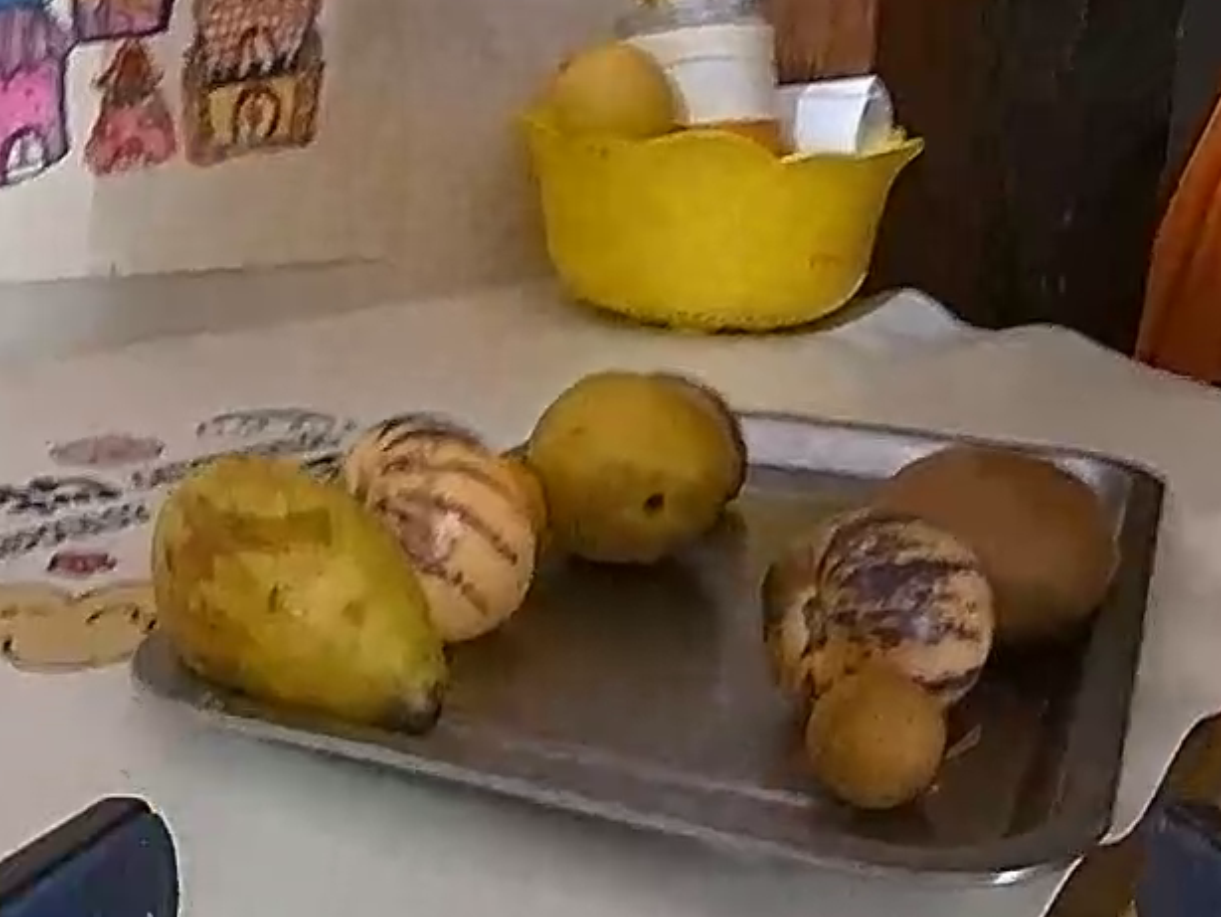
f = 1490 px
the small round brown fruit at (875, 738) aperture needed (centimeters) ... 2.7
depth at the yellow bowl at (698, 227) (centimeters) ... 69.6
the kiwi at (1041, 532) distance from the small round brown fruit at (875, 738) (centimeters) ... 9.1
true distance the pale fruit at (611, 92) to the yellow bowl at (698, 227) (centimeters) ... 7.6
